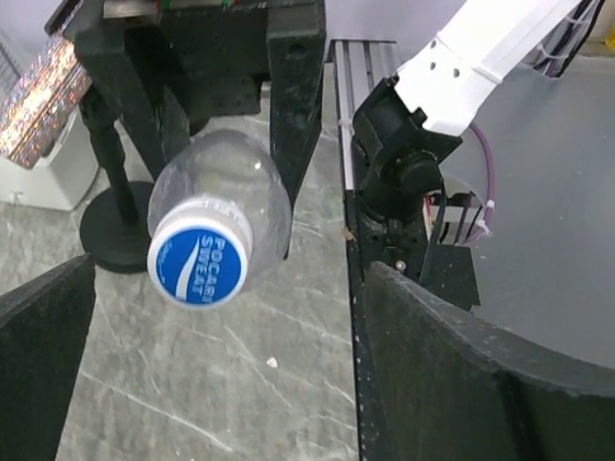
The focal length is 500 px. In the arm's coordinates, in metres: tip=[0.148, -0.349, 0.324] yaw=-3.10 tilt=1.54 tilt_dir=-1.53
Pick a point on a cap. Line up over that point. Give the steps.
Cap: at (203, 262)
Spot straight below the gripper: (229, 272)
Offset right in the picture ≈ -0.007 m
Offset up in the picture ≈ -0.002 m
Picture right, in the arm's axes = (cos(yaw), sin(yaw)) = (cos(-3.10), sin(-3.10)) = (-0.999, -0.042)
Picture up, in the arm's axes = (-sin(yaw), cos(yaw)) = (0.042, -0.999)
Move = offset right × picture right + offset up × picture up = -0.007 × (-0.999, -0.042) + (-0.002) × (0.042, -0.999) = (0.007, 0.002) m
Target = tip + move = (0.148, -0.349) + (0.007, 0.002) = (0.155, -0.347) m
Distance to move = √(0.007² + 0.002²) = 0.007 m
Lined up already (within 0.02 m)? 0.007 < 0.02, so yes
